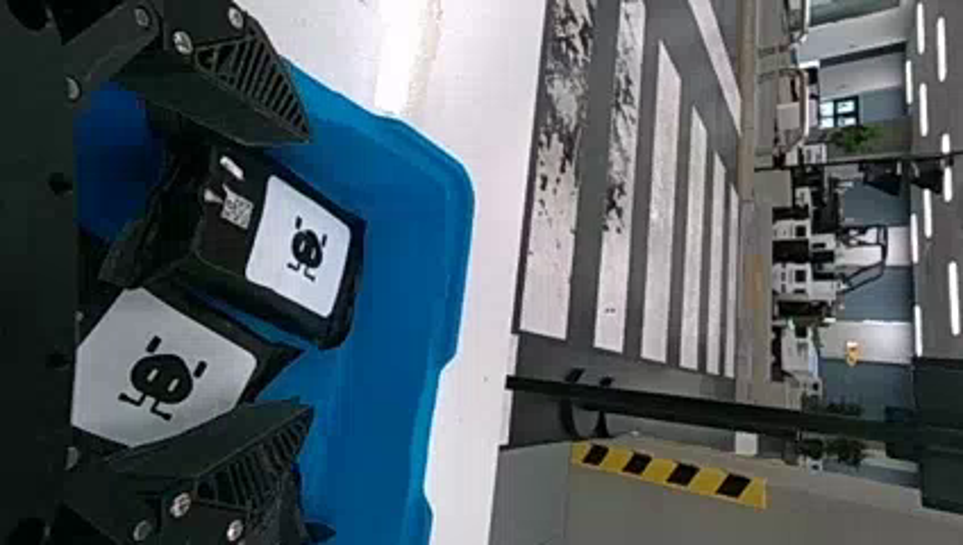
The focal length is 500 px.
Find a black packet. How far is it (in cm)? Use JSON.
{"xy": [241, 232], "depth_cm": 22.5}
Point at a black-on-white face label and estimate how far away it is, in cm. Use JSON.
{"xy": [164, 373], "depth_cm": 20.7}
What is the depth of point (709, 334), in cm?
469.2
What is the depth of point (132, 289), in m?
0.20
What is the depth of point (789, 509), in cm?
175.1
